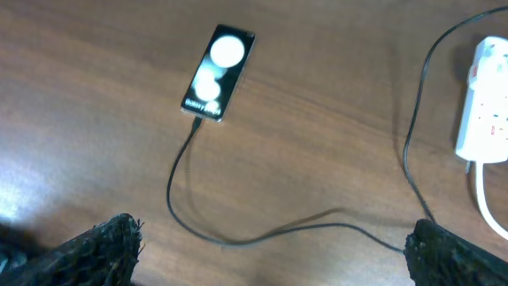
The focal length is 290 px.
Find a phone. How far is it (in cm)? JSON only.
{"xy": [228, 50], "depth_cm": 48.3}
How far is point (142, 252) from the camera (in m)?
0.398
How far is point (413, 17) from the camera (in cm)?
50.8
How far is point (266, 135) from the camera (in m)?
0.445
